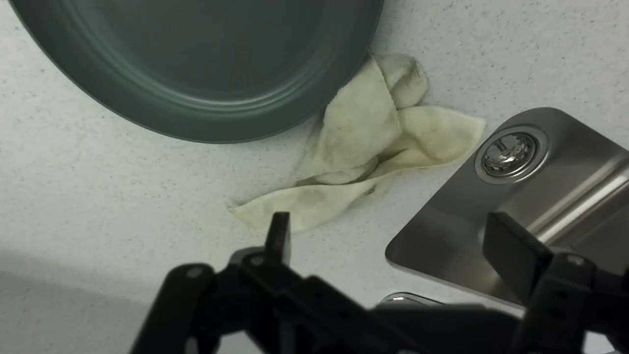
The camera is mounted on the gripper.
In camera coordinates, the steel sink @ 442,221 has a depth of 21.4 inches.
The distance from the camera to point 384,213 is 16.5 inches.
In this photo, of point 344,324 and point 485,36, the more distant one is point 485,36.
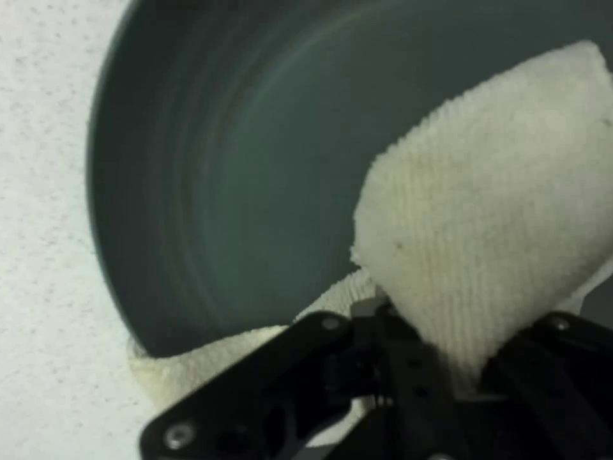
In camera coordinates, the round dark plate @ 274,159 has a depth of 7.1 inches.
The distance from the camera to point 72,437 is 11.2 inches.
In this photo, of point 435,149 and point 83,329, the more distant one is point 83,329.
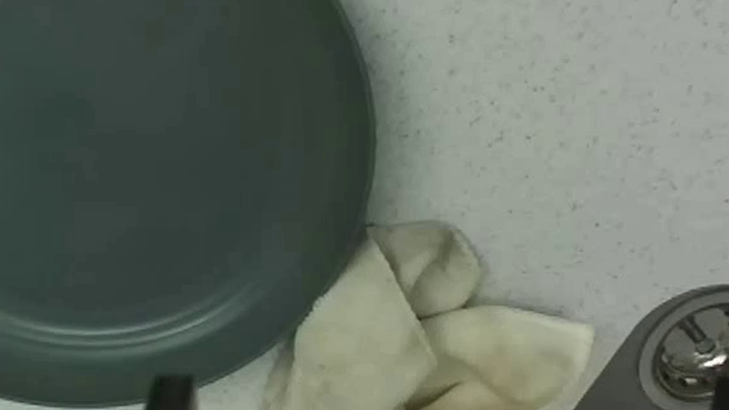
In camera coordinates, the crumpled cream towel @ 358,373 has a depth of 16.7 inches.
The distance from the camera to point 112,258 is 16.9 inches.
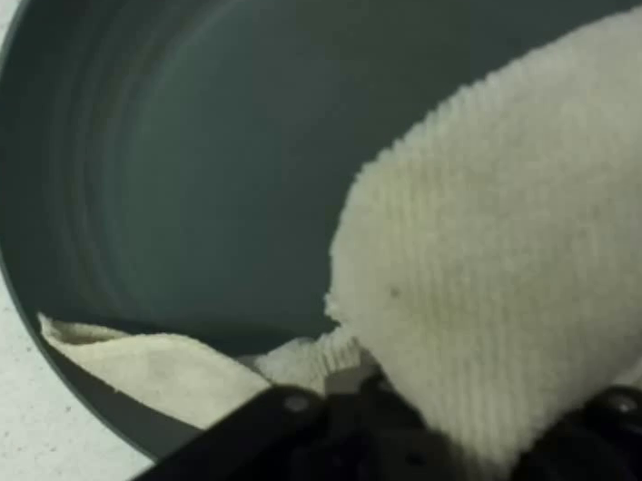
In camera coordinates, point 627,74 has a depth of 4.7 inches.
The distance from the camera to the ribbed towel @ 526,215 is 4.6 inches.
